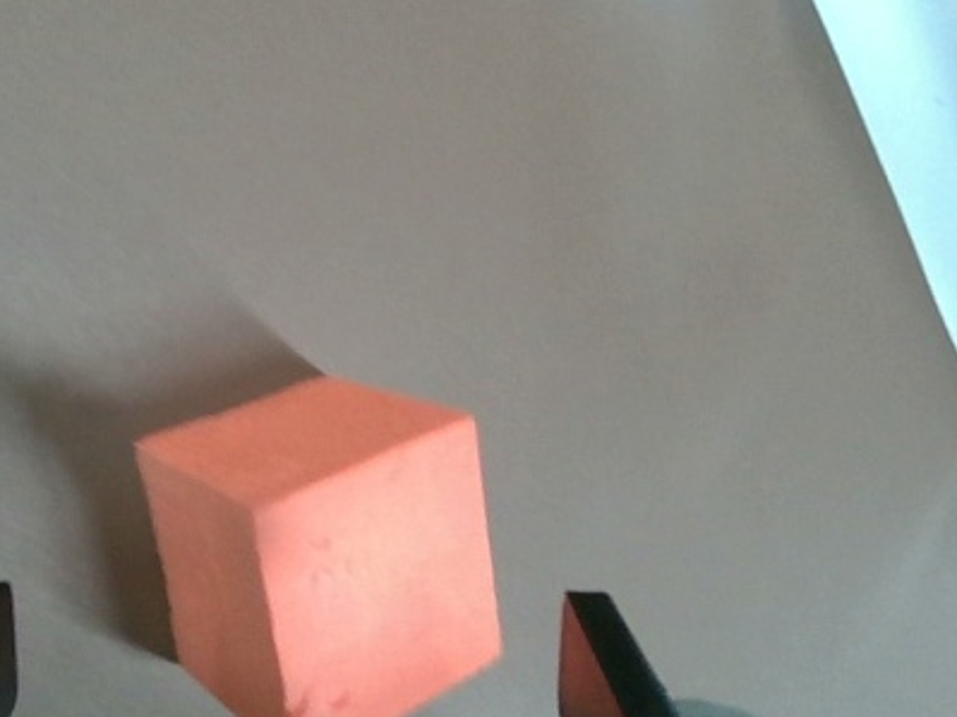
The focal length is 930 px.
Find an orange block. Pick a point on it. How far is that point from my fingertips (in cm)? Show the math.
Where the fingertips would meet: pixel (289, 658), depth ≈ 16.4 cm
Orange block: pixel (317, 511), depth ≈ 18.1 cm
Ahead = object depth − fingertip depth = 18.1 − 16.4 = 1.7 cm
Right of the fingertips ≈ 0.4 cm
Down from the fingertips ≈ -2.3 cm
Total distance = √(ahead² + right² + down²) = √(1.7² + 0.4² + (-2.3)²) = 2.9 cm
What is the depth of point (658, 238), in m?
0.331
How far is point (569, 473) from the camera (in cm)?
31.1
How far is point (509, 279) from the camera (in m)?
0.289
